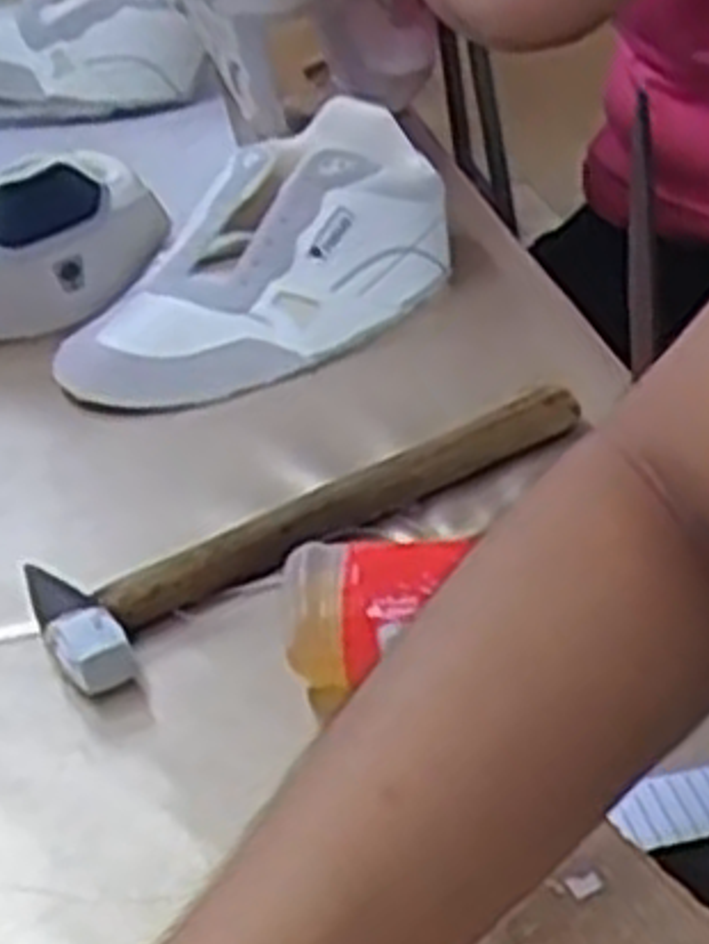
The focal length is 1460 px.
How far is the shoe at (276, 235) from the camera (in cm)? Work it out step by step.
Edge pixels: (73, 399), (430, 162)
Actual size parallel to the image plane ≈ 23.0 cm
Size in pixels = √((430 − 73)² + (399 − 162)²) = 429 px
Distance = focal length × actual size ÷ size in pixels = 1460 × 23.0 ÷ 429 = 78.3 cm
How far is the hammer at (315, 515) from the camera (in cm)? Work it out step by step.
Edge pixels: (32, 613), (581, 421)
Actual size parallel to the image plane ≈ 24.3 cm
Size in pixels = √((581 − 32)² + (613 − 421)²) = 582 px
Distance = focal length × actual size ÷ size in pixels = 1460 × 24.3 ÷ 582 = 61.0 cm
